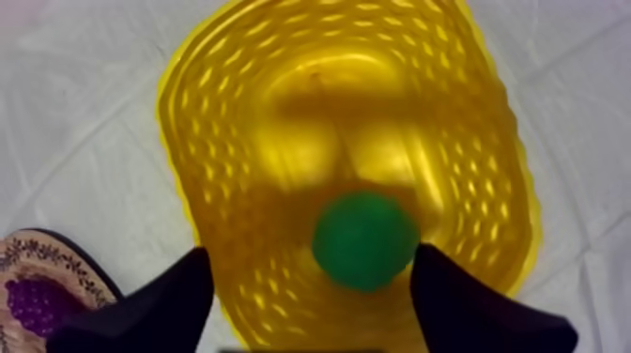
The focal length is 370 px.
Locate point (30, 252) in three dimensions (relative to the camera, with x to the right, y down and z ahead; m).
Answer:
(-0.328, 0.082, 0.302)

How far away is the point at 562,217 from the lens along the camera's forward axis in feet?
0.873

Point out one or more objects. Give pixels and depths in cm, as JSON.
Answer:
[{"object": "pear", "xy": [363, 239], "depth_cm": 21.8}, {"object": "basket", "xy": [235, 122], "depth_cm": 26.1}]

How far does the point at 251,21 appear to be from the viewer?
0.201 m

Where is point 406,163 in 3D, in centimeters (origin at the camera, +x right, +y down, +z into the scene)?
(6.1, -1.1, 27.5)

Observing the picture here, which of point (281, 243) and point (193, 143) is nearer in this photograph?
point (193, 143)

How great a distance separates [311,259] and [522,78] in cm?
22.9

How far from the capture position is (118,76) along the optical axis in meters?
0.296

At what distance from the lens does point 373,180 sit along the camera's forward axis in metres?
0.277

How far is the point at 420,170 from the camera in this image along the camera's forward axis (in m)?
0.274

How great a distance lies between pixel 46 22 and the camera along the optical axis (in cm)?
30.5

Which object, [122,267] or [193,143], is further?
[122,267]

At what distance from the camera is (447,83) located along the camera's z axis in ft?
0.732

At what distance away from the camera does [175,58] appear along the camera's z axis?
0.589 feet

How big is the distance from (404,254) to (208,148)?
0.143m

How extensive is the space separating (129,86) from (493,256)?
1.073ft

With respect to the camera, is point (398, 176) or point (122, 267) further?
point (122, 267)

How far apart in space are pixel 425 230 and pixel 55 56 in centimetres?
41.2
